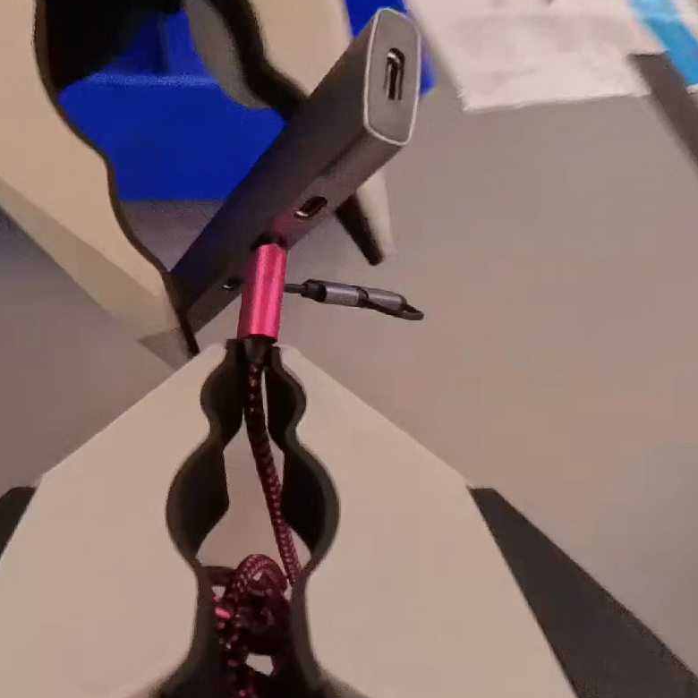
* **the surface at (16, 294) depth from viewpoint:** 400 mm.
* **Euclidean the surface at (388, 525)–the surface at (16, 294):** 374 mm.
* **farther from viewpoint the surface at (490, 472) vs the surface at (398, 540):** The surface at (490, 472).
